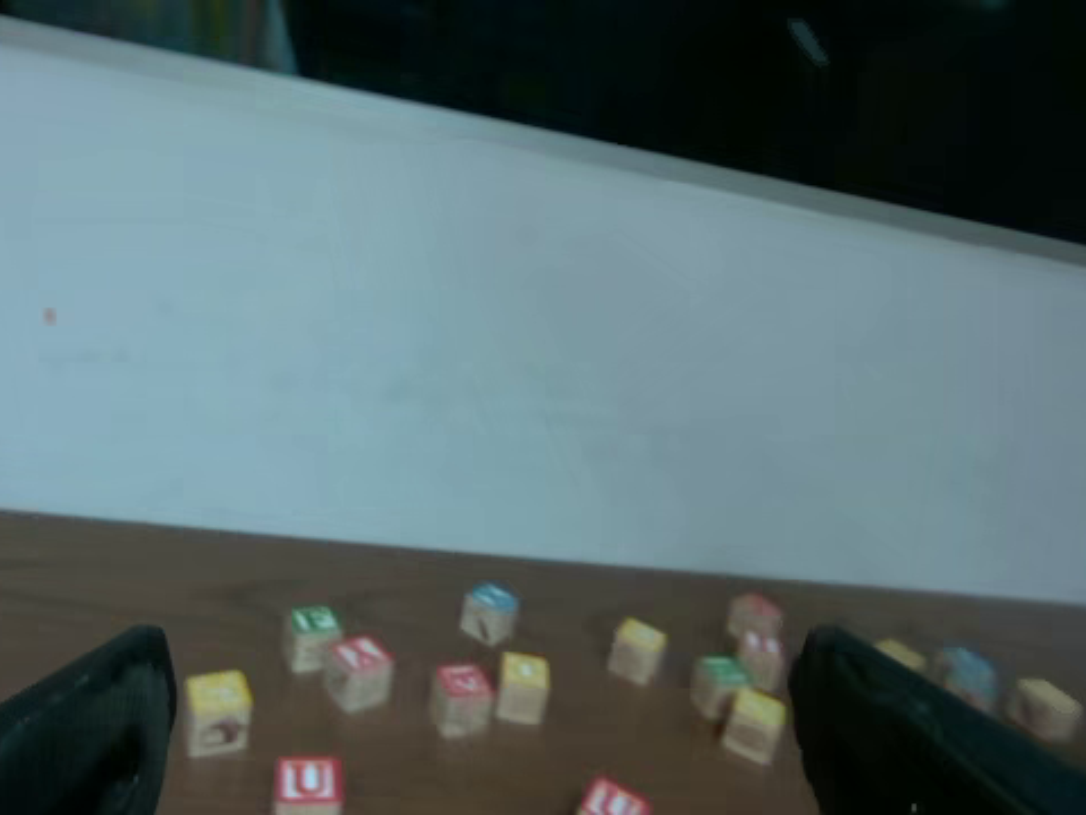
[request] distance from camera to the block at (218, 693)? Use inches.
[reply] 16.0 in
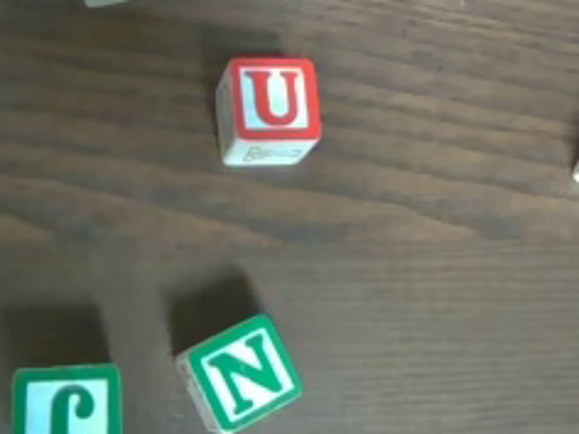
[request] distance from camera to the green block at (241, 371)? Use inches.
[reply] 9.9 in
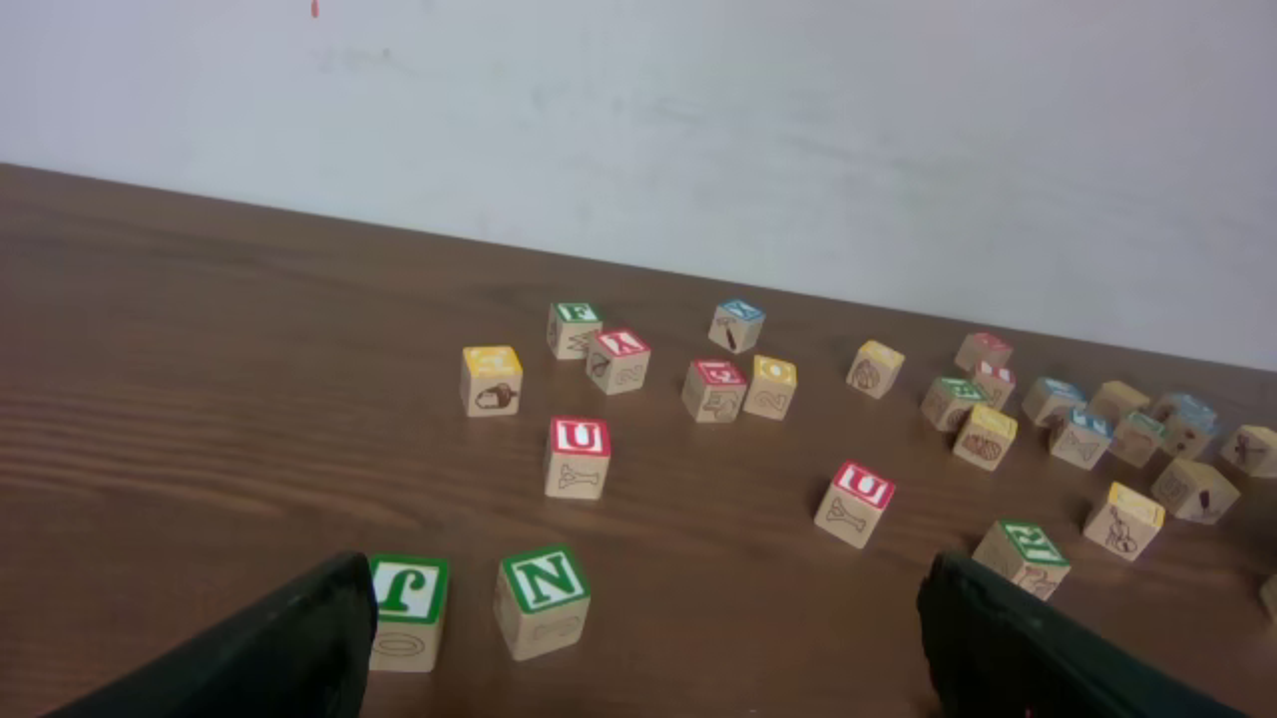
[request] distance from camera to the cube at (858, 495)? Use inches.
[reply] 13.7 in
